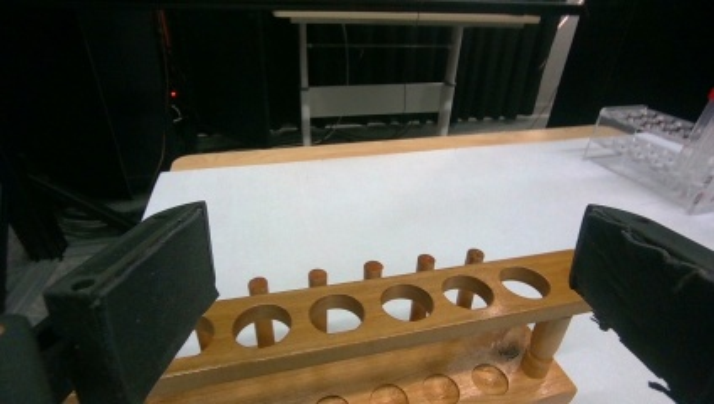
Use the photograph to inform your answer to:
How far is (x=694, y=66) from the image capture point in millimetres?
1063

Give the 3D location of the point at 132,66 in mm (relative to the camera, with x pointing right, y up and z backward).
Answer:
(-756, 459, -1220)

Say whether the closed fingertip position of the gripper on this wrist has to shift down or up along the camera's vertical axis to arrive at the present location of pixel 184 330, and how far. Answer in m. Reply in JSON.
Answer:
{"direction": "down", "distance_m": 0.019}

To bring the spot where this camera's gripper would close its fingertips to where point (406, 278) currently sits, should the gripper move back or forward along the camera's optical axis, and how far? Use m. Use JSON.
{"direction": "forward", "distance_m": 0.058}

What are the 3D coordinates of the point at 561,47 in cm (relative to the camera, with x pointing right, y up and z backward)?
(139.7, 106.0, -248.2)

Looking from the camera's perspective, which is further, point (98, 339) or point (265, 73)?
point (265, 73)

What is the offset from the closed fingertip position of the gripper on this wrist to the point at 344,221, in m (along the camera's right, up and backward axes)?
(-0.022, -0.011, -0.252)

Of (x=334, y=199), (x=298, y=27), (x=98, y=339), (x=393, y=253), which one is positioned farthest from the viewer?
(x=298, y=27)

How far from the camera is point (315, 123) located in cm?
227.1

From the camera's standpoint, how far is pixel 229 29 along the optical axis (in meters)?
1.558

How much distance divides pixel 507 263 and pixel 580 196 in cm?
31.1

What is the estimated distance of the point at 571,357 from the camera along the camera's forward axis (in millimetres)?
238

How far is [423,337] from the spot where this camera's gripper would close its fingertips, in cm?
6.2

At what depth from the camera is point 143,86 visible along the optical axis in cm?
126.4

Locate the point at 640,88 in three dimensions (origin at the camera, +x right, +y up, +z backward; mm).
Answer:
(959, 388, -1227)

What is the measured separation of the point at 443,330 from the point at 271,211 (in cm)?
26.0

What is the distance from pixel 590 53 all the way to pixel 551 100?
4.699ft

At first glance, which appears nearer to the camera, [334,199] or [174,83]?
[334,199]

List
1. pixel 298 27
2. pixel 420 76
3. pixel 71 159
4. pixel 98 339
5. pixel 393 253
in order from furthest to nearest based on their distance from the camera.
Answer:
pixel 420 76 > pixel 298 27 > pixel 71 159 > pixel 393 253 > pixel 98 339

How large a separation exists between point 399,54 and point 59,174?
1.693 m

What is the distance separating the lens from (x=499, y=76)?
7.960ft

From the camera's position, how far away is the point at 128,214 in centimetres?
134.7

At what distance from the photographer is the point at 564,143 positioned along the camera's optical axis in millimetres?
576

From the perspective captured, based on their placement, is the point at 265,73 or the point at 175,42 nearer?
the point at 265,73

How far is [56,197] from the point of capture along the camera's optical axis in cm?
119.1

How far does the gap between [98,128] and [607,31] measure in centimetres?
180.3

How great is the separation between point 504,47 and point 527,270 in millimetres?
2525
